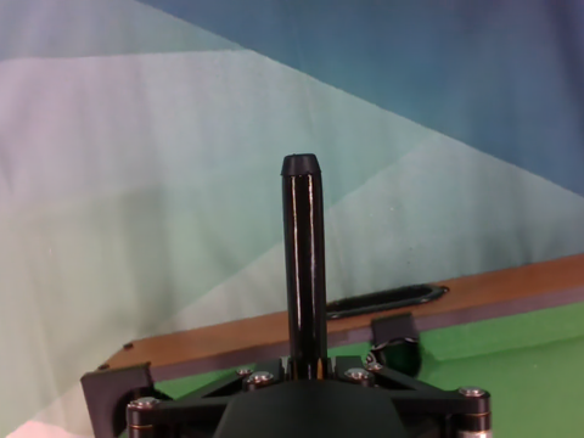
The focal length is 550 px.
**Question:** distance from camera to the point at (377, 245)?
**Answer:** 36.7 cm

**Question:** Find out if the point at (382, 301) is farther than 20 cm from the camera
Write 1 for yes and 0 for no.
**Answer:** 1

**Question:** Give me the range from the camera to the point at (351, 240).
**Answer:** 36.8 cm

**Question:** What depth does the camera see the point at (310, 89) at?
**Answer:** 36.2 cm

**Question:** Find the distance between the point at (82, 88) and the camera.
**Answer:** 37.1 cm

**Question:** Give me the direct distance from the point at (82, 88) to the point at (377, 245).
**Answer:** 22.2 cm

